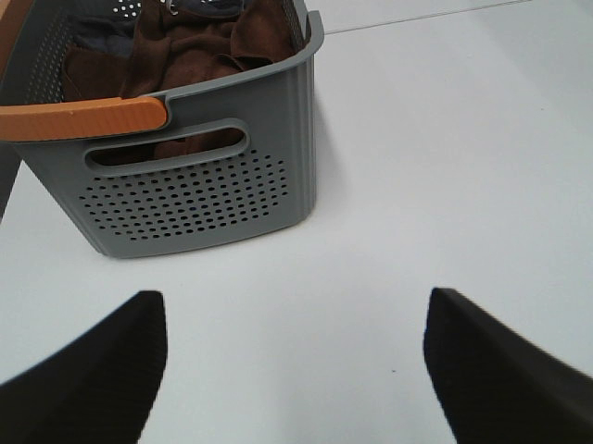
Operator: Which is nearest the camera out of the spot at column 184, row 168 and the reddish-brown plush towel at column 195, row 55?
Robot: The spot at column 184, row 168
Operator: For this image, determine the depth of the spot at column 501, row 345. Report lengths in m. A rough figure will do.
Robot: 0.09 meters
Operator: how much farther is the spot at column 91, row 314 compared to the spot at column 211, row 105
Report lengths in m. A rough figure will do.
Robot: 0.10 meters
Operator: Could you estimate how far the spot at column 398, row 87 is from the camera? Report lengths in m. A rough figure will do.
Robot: 0.61 meters
